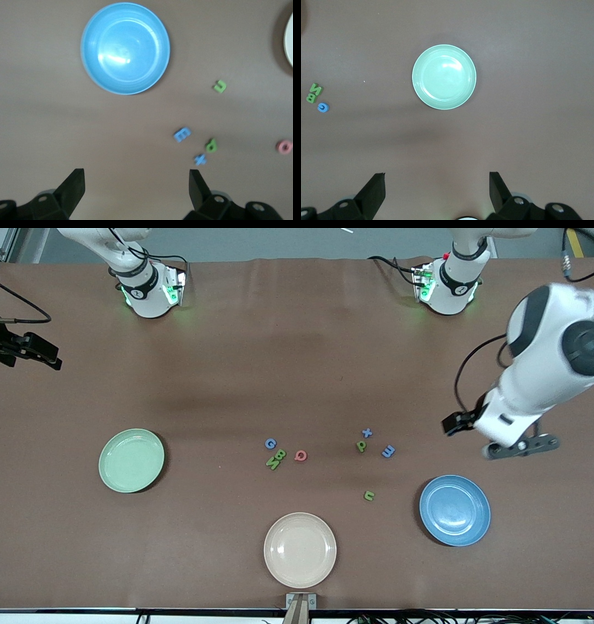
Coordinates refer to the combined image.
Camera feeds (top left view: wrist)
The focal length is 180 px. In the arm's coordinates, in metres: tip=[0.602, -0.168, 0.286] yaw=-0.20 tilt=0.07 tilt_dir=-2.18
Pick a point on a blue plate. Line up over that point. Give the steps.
Blue plate: pixel (125, 48)
Spot straight below the gripper: (147, 118)
Error right in the picture ~ -0.047 m
Error up in the picture ~ 0.171 m
Picture right, in the arm's axes = (cos(yaw), sin(yaw)) = (cos(-0.20), sin(-0.20)) = (0.980, -0.199)
Picture up, in the arm's axes = (-sin(yaw), cos(yaw)) = (0.199, 0.980)
Move = error right * picture right + error up * picture up = -0.047 * (0.980, -0.199) + 0.171 * (0.199, 0.980) = (-0.012, 0.177) m
New position = tip + move = (0.602, -0.168) + (-0.012, 0.177) = (0.590, 0.009) m
Length of the move = sqrt((-0.012)**2 + 0.177**2) = 0.177 m
Lined up before the move (within 0.02 m)? 0.177 >= 0.02, so no
